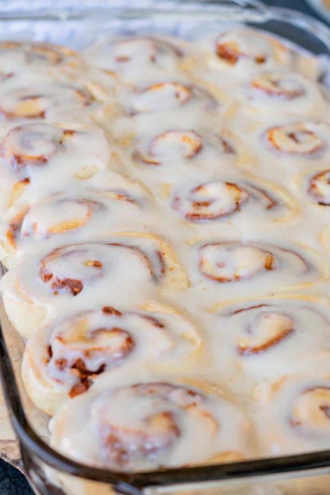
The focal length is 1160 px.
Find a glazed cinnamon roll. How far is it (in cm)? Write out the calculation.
Location: (150, 428)
Endpoints: (52, 427), (247, 428)
Span in the image = √((247 − 52)² + (428 − 427)²) = 195 px
Actual span ≈ 7.2 cm
Distance = focal length × actual span ÷ span in the image = 1160 × 7.2 ÷ 195 = 42.8 cm
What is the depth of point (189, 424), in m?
0.431
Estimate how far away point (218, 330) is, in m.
0.481
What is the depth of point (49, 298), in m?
0.492
